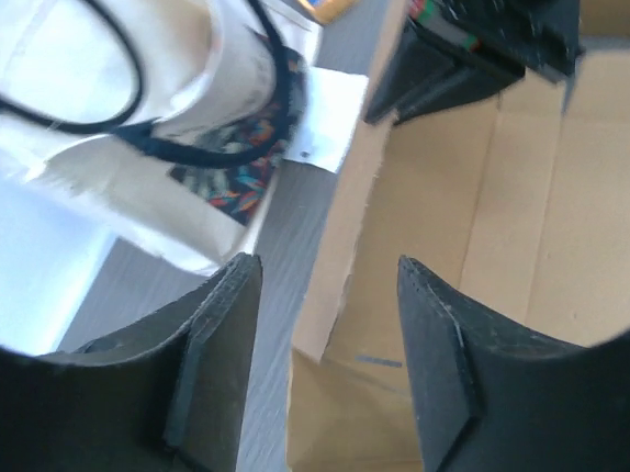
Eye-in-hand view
Looking down the gripper's axis, the fingertips are behind the white paper at (321,143) by 30.3 centimeters.
The sideways correction needed to align the end effector with the box at (550,213) is 19.3 centimeters right.
Aligning the TCP with the white paper at (321,143) requires a shift to the left.
From where the picture was taken, the box at (550,213) is about 38.1 centimeters away.
